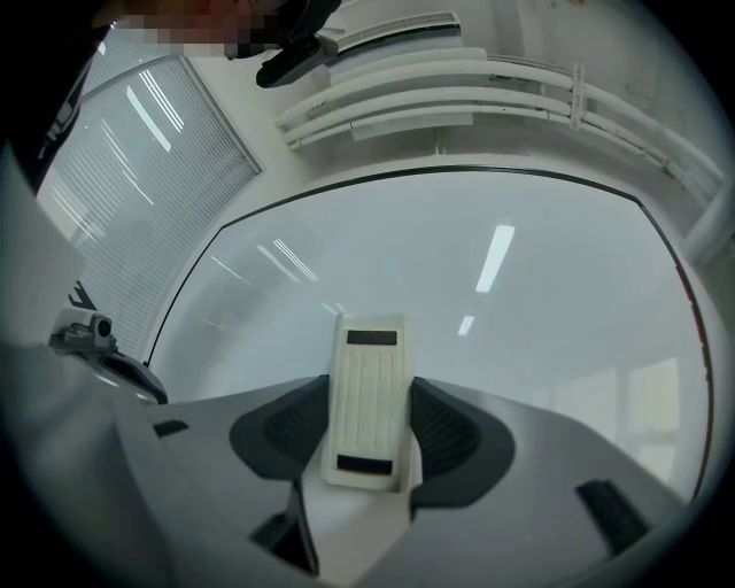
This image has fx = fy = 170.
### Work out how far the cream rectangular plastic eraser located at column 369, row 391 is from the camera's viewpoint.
9.4 cm

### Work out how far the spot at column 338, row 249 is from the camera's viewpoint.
21.7 cm

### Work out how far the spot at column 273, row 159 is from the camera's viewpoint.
106.0 cm

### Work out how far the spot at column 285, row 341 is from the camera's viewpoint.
16.6 cm

